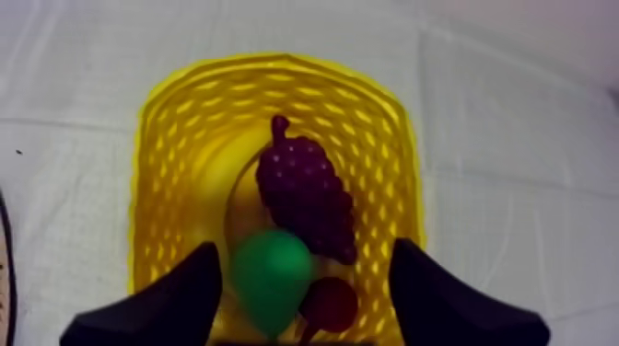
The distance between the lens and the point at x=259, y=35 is 34.4 centimetres.
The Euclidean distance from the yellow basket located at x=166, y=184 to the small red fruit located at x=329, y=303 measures 14.4 centimetres.
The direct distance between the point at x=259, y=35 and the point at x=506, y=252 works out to 35.1 centimetres.
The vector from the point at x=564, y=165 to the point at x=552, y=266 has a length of 14.3 centimetres.
